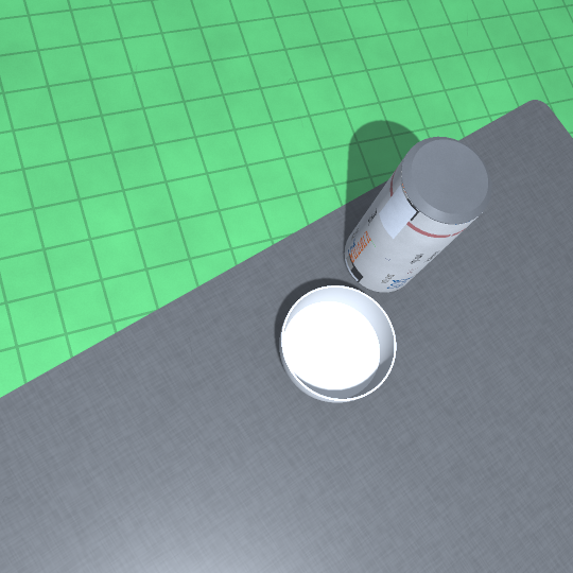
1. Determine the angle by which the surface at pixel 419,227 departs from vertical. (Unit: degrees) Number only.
0
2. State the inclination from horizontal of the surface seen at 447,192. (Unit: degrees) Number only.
0
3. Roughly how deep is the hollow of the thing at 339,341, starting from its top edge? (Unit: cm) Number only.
2
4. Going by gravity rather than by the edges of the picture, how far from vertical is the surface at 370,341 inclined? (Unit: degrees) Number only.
90
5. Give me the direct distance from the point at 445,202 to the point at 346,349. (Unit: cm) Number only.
14
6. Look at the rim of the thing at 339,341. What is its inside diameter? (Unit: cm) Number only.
7
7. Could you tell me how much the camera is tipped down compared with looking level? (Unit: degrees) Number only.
69
